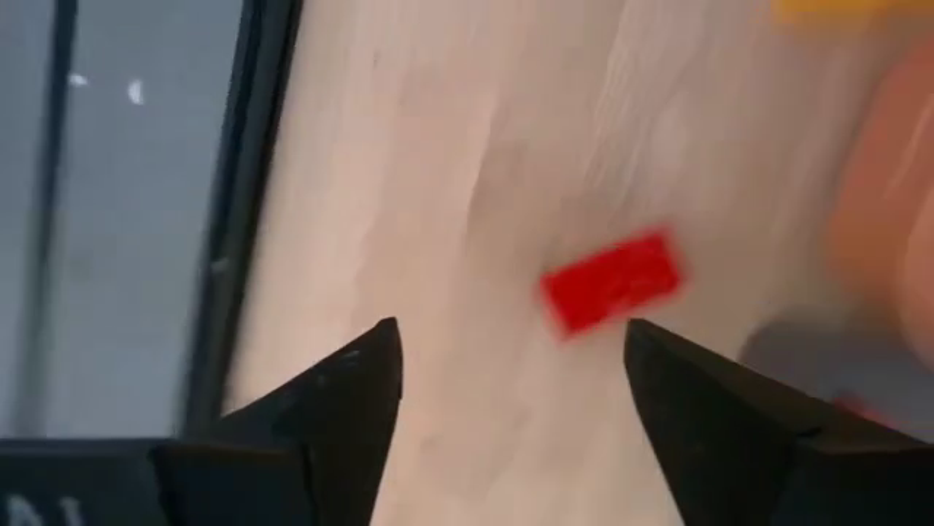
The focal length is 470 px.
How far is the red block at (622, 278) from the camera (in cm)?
20.4
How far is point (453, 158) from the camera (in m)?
0.236
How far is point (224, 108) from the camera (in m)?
0.251
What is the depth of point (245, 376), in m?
0.272
